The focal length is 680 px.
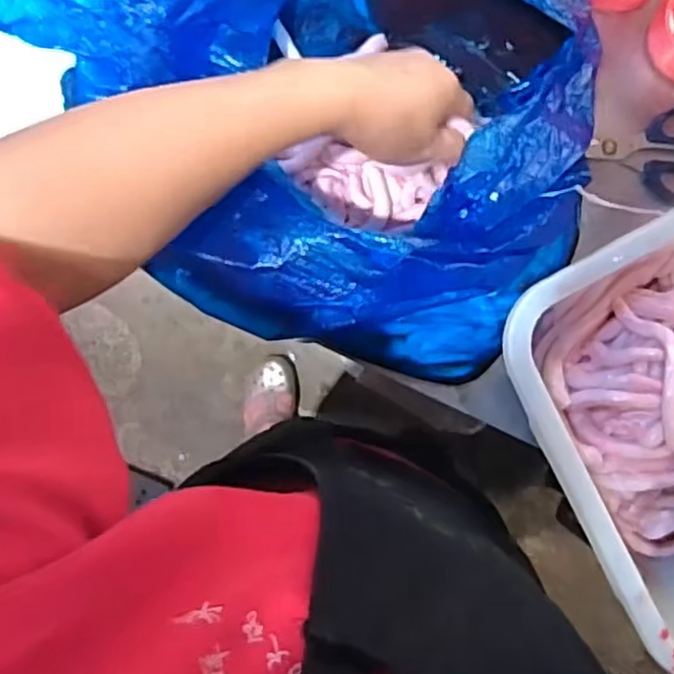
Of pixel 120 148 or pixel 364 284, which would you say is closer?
pixel 120 148

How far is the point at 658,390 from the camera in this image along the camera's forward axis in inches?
15.21

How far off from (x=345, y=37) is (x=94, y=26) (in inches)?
7.46

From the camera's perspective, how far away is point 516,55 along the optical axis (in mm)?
488

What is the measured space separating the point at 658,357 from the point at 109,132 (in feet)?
1.072

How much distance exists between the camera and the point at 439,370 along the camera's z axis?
0.468 metres

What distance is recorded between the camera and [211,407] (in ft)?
4.197

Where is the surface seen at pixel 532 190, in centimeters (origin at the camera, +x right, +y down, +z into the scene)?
(11.1, -8.3, 36.5)

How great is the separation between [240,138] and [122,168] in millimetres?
58

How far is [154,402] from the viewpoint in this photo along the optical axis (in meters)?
1.294

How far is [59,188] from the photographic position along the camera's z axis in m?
0.298

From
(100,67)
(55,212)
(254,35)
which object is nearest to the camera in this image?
(55,212)

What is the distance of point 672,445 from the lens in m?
0.395

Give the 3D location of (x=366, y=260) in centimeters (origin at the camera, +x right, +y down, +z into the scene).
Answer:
(1.9, -4.3, 37.3)

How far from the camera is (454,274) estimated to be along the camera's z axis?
1.274 ft

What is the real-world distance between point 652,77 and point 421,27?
0.185 m

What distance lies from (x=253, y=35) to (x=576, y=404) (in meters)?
0.313

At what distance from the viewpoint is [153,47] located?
371 mm

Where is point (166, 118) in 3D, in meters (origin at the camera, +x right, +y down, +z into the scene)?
(-0.074, -0.100, 0.317)

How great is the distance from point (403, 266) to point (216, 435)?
0.937 meters

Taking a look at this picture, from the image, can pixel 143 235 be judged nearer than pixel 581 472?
Yes

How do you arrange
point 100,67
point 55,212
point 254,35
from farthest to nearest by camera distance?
point 254,35 > point 100,67 > point 55,212

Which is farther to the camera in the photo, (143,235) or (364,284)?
(364,284)
